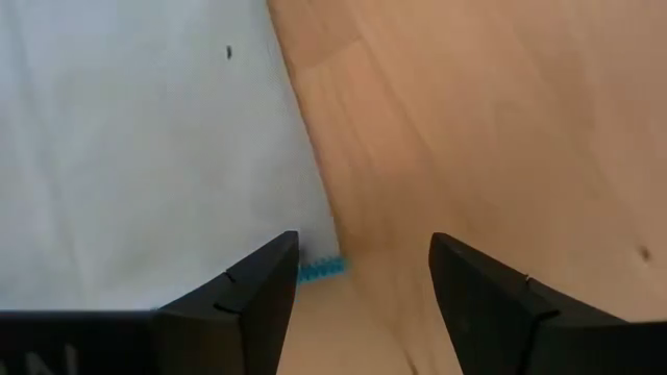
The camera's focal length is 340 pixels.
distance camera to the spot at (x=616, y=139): 11.3 cm
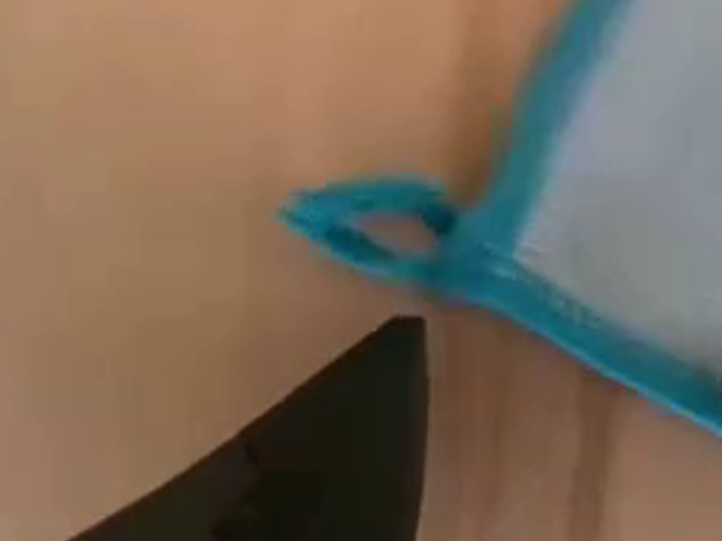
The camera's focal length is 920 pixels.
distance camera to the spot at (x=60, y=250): 12.2 cm
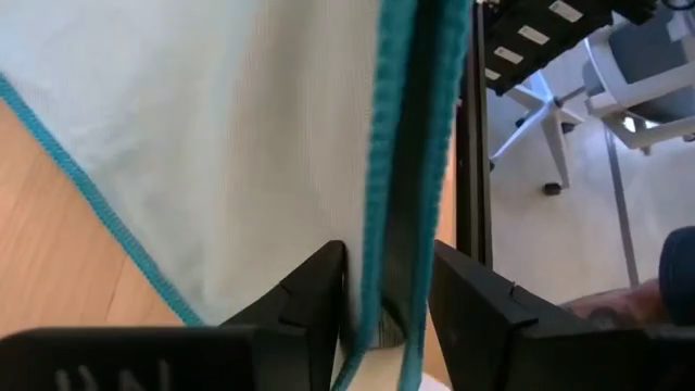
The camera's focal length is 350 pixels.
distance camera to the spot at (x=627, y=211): 163.9 cm
